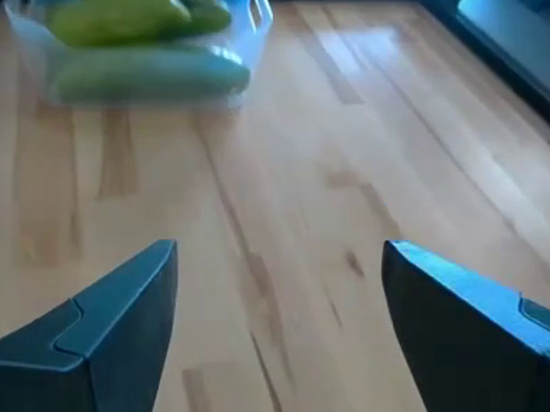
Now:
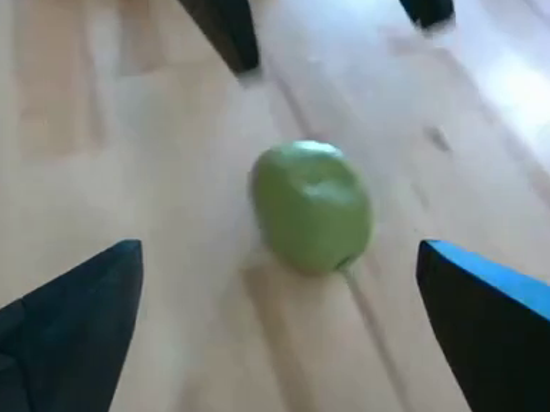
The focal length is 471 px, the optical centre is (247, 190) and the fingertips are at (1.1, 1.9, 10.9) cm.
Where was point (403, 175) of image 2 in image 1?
[322, 294]
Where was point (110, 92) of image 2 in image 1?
[90, 212]
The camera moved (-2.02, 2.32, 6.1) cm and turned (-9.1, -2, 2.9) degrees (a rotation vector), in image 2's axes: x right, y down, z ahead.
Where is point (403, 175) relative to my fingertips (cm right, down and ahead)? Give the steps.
Match in image 1: (322, 294)
Lens distortion: small
With the camera's turn undone = (322, 294) rotated by (9.1, 2, -2.9) degrees = (340, 214)
Shift in x = 340 - 403 = -63 px
Pixels from centre = 340 - 247 = 93 px
Depth = (focal length * move right - pixels from centre * move ahead) / shift = (471 * (-2.02) - 93 * 6.1) / (-63) = (-951.42 - 567.3) / (-63) = -1518.72 / (-63) = 24.1 cm
Right of the camera = (x - centre x) * depth / focal length = (403 - 247) * 24.1 / 471 = 8.0 cm
Down from the camera = (y - centre y) * depth / focal length = (175 - 190) * 24.1 / 471 = -0.8 cm
From the fingertips = (right, down, depth) - fingertips = (8.0, -0.8, 24.1) - (1.1, 1.9, 10.9) = (6.9, -2.7, 13.2) cm
Would the fingertips close on that exact spot? no
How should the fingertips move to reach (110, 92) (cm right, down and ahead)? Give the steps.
Match in image 1: (90, 212)
Lens distortion: small
With the camera's turn undone = (90, 212) rotated by (9.1, 2, -2.9) degrees = (107, 145)
Shift in y = 145 - 92 = 53 px
Pixels from centre = 145 - 190 = -45 px
Depth = (focal length * move down - pixels from centre * move ahead) / shift = (471 * 2.32 - (-45) * 6.1) / 53 = (1092.72 - (-274.5)) / 53 = 1367.22 / 53 = 25.8 cm
Right of the camera = (x - centre x) * depth / focal length = (110 - 247) * 25.8 / 471 = -7.5 cm
Down from the camera = (y - centre y) * depth / focal length = (92 - 190) * 25.8 / 471 = -5.4 cm
From the fingertips = (right, down, depth) - fingertips = (-7.5, -5.4, 25.8) - (1.1, 1.9, 10.9) = (-8.6, -7.3, 14.9) cm
Would the fingertips close on that exact spot? no
